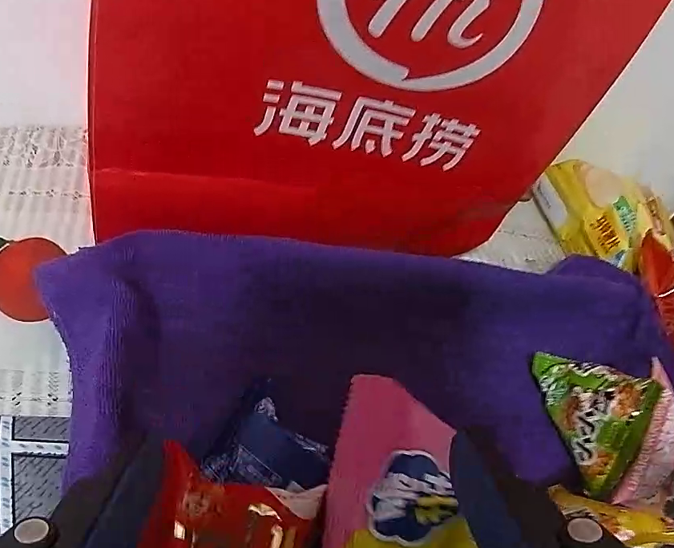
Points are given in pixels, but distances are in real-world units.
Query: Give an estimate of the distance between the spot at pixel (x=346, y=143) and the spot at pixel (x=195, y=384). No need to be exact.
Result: 5 inches
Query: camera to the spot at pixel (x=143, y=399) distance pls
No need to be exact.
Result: 6 inches
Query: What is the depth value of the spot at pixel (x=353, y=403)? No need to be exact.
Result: 7 inches
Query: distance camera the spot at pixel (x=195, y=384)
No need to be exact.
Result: 7 inches
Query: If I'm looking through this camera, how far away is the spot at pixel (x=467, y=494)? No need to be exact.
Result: 4 inches
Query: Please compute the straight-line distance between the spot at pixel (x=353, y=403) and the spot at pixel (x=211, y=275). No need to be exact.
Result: 3 inches
